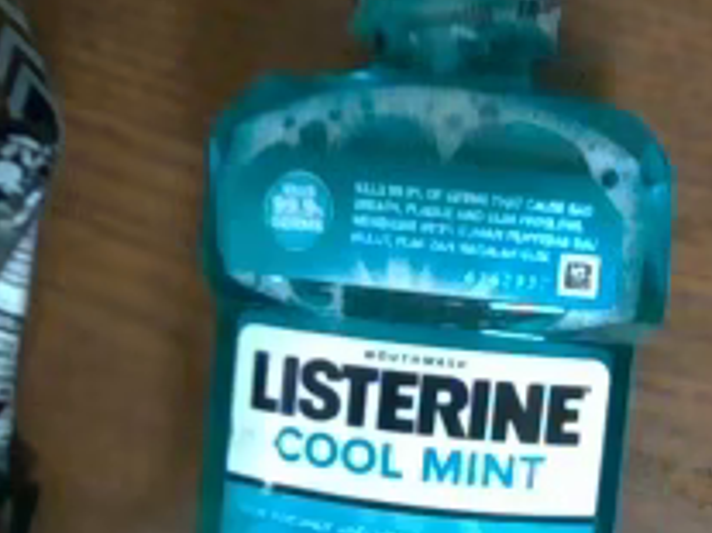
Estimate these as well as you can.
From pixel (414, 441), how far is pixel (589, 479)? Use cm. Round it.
3 centimeters
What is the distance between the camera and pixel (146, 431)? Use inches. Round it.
8 inches
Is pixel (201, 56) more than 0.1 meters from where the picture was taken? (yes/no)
yes
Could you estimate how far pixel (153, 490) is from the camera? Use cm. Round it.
21 centimeters
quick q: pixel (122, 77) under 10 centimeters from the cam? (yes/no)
no
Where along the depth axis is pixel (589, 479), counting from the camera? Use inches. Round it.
7 inches
